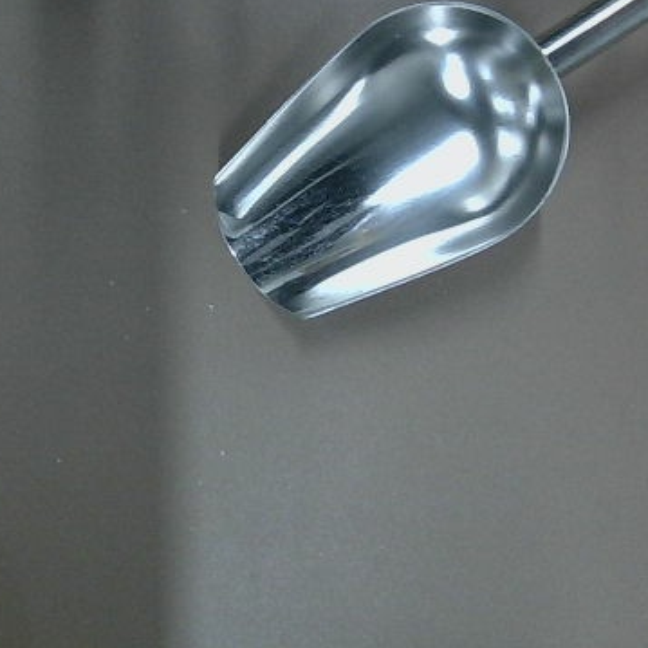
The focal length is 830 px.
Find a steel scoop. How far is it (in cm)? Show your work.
Location: (401, 156)
Endpoints: (426, 4), (564, 159)
Size in pixels = √((564 − 426)² + (159 − 4)²) = 208 px
Real size ≈ 8.0 cm
Depth = focal length × real size ÷ size in pixels = 830 × 8.0 ÷ 208 = 31.9 cm
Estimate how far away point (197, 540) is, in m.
0.359
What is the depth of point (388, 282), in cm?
33.9
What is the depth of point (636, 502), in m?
0.362
